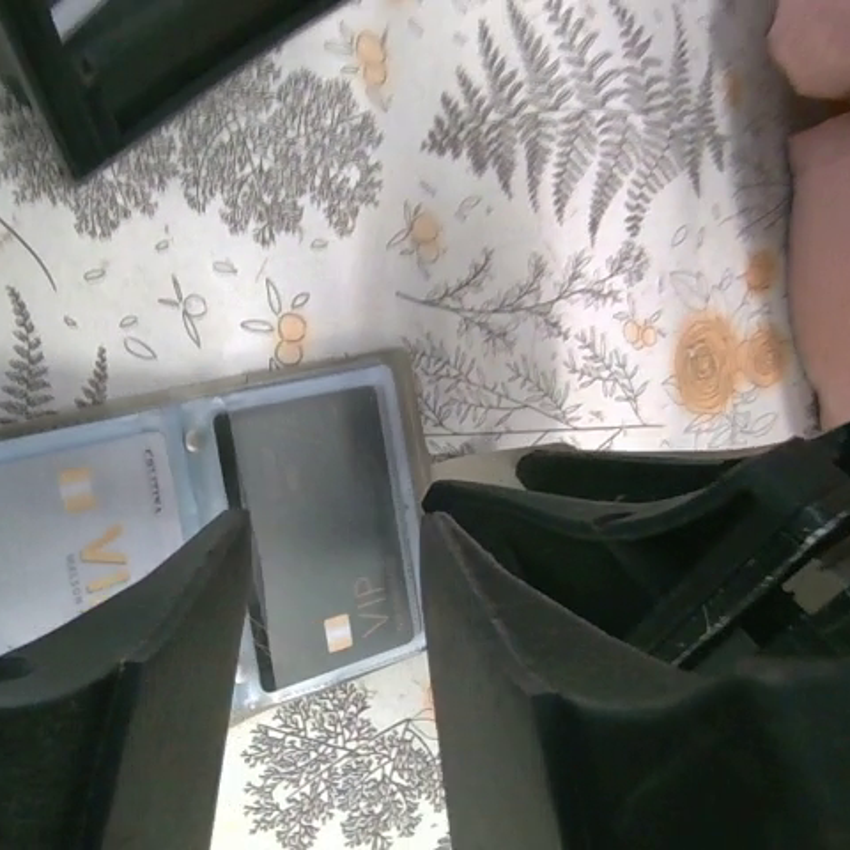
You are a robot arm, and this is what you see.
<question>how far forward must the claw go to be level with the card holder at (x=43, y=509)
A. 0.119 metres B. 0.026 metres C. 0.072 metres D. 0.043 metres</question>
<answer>B</answer>
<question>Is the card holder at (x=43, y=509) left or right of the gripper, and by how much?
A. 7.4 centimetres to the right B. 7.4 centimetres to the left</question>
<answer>B</answer>
